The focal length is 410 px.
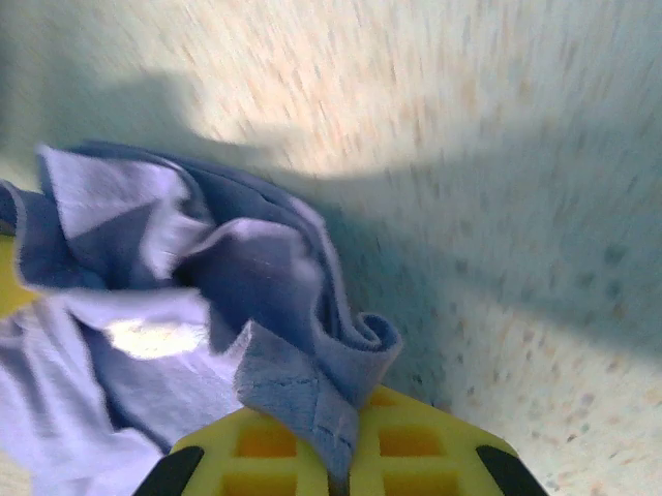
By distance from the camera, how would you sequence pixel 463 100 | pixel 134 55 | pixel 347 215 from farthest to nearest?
1. pixel 134 55
2. pixel 347 215
3. pixel 463 100

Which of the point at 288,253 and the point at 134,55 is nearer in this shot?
the point at 288,253

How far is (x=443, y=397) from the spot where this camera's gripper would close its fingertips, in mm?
48

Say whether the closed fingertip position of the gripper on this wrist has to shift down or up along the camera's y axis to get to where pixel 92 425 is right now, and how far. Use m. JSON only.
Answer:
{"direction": "down", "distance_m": 0.040}

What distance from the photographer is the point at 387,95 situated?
13.2cm

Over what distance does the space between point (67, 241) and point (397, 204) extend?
0.138 m

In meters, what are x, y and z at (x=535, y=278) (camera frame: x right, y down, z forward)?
(0.056, 0.007, 0.111)

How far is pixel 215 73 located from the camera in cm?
17.4

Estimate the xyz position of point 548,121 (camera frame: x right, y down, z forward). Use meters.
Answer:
(0.058, -0.035, 0.107)

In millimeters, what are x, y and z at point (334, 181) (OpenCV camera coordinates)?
(1, -25, 144)

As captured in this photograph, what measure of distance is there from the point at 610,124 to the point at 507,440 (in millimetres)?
90

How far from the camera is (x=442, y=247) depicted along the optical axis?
4.88 inches

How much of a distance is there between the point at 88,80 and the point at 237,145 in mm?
128

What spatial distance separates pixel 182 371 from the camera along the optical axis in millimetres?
154

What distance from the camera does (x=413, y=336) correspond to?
130mm

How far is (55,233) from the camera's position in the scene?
169 mm

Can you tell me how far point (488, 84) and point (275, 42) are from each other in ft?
0.278

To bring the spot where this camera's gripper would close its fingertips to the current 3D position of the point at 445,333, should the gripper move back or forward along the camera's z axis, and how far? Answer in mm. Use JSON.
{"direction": "forward", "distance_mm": 31}

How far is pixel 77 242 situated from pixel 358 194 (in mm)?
121

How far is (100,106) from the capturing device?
22.3cm

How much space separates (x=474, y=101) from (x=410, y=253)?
0.049 m

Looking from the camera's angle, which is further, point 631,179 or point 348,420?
point 631,179

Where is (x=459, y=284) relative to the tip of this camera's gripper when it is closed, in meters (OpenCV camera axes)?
(0.037, -0.025, 0.029)

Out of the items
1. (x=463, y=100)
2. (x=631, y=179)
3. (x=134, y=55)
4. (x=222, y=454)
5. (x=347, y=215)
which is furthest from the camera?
(x=134, y=55)

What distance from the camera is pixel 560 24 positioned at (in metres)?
0.105

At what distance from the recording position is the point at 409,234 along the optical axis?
130mm

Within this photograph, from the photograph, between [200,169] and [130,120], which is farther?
[130,120]
